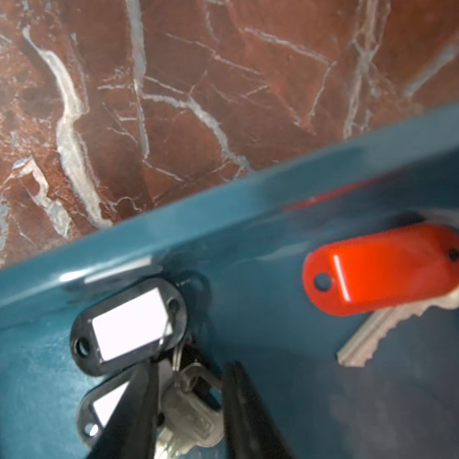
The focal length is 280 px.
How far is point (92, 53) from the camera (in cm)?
11.7
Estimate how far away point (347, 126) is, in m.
0.10
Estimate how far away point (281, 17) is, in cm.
10.7
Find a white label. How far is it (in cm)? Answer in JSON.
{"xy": [131, 325], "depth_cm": 9.1}
